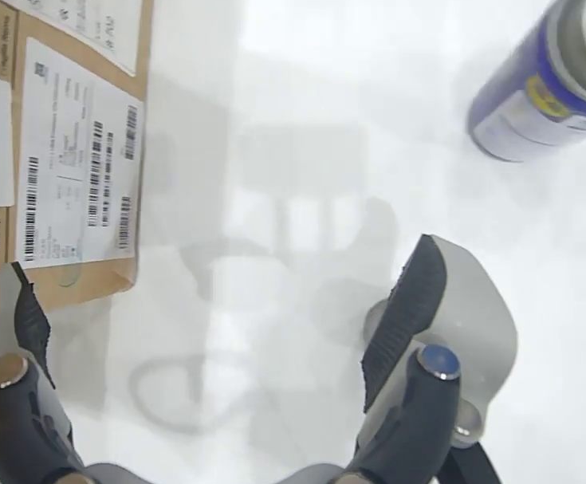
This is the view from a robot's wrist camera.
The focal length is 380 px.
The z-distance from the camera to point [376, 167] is 21.9 cm.
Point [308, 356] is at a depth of 23.7 cm.
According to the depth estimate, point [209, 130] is 23.4 cm from the camera.
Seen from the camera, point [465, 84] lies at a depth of 20.7 cm.
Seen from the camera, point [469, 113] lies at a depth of 20.8 cm.
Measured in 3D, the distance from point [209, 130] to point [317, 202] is 8.1 cm.
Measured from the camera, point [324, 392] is 23.7 cm away.
